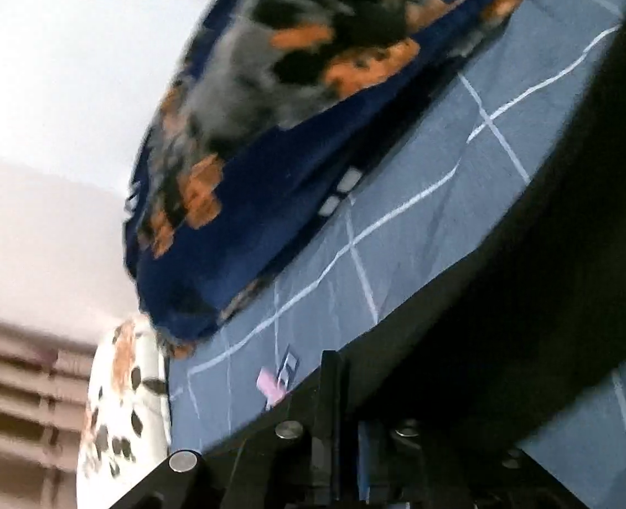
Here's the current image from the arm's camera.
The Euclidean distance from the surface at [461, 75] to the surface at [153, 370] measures 28 inches.
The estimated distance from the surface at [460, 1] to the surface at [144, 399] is 30 inches.
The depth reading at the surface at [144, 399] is 23 inches.
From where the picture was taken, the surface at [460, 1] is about 7 inches away.
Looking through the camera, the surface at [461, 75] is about 7 inches away.
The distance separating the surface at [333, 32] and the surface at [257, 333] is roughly 11 inches.
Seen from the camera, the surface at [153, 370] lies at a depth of 25 inches.
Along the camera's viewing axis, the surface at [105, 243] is 23 inches out.
